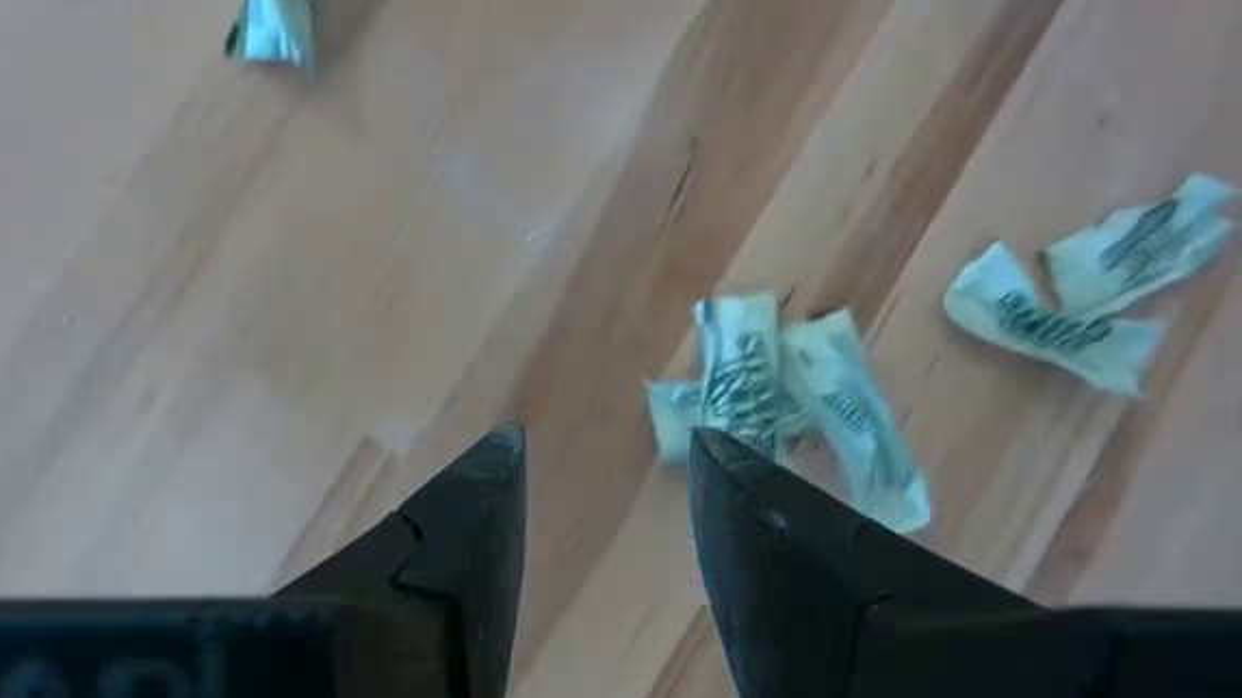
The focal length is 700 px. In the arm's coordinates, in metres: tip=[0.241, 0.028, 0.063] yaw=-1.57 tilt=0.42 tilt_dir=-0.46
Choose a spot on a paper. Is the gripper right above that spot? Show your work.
Paper: pixel (1100, 347)
Spot straight below the gripper: (540, 426)
Error right in the image ≈ 0.162 m
Error up in the image ≈ 0.019 m
Image right, in the arm's axes = (cos(yaw), sin(yaw)) = (cos(-1.57), sin(-1.57)) = (0.001, -1.000)
Image up, in the arm's axes = (-sin(yaw), cos(yaw)) = (1.000, 0.001)
Move = error right × image right + error up × image up = 0.162 × (0.001, -1.000) + 0.019 × (1.000, 0.001) = (0.019, -0.162) m
Target = tip + move = (0.241, 0.028) + (0.019, -0.162) = (0.260, -0.134) m
Distance to move = √(0.019² + (-0.162)²) = 0.163 m
Lined up (within 0.02 m)? 0.163 ≥ 0.02, so no
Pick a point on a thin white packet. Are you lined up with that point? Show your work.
Thin white packet: pixel (1134, 252)
Spot straight below the gripper: (540, 426)
Error right in the image ≈ 0.176 m
Error up in the image ≈ 0.047 m
Image right, in the arm's axes = (cos(yaw), sin(yaw)) = (cos(-1.57), sin(-1.57)) = (0.001, -1.000)
Image up, in the arm's axes = (-sin(yaw), cos(yaw)) = (1.000, 0.001)
Move = error right × image right + error up × image up = 0.176 × (0.001, -1.000) + 0.047 × (1.000, 0.001) = (0.047, -0.176) m
Target = tip + move = (0.241, 0.028) + (0.047, -0.176) = (0.288, -0.148) m
Distance to move = √(0.047² + (-0.176)²) = 0.182 m
Lined up (within 0.02 m)? 0.182 ≥ 0.02, so no
